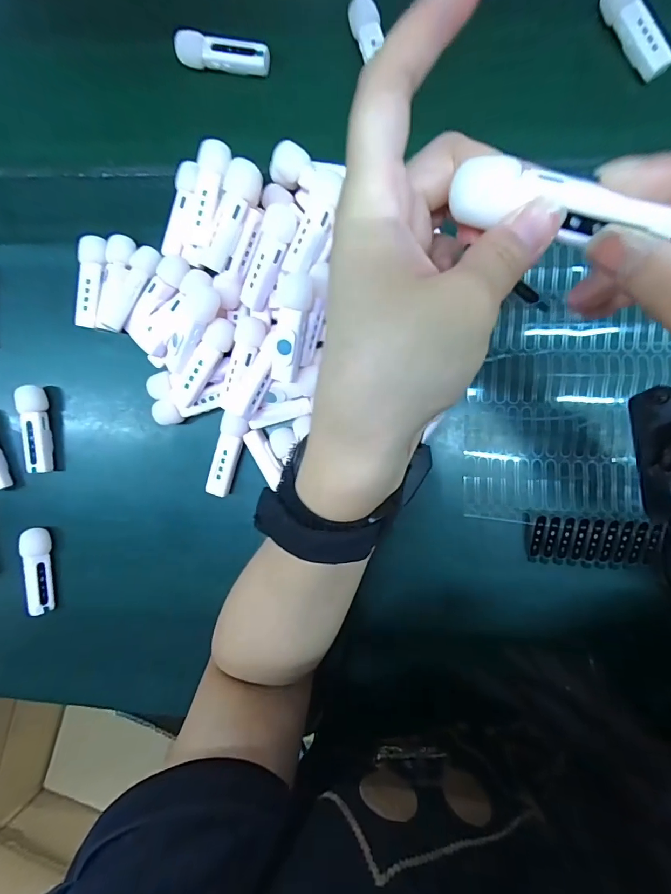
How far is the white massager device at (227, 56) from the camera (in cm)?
30.3
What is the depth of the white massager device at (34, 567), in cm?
33.0
